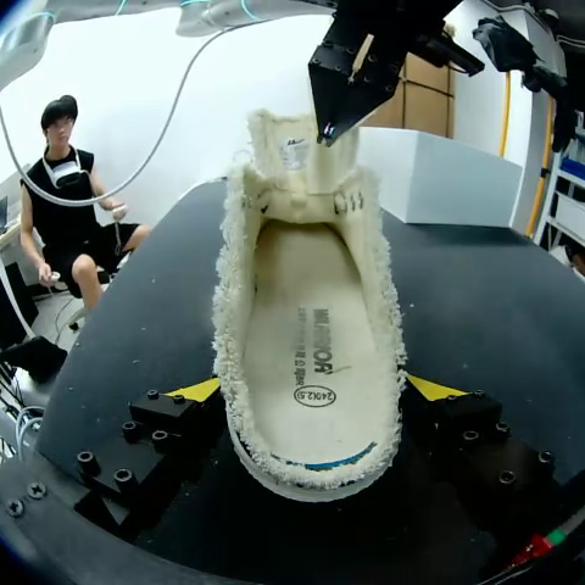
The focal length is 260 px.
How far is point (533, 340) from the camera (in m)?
0.162
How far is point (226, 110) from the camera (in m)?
1.110
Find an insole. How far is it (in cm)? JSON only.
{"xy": [312, 368], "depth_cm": 11.3}
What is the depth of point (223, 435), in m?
0.106
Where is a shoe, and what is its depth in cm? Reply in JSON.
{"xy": [310, 340], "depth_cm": 12.5}
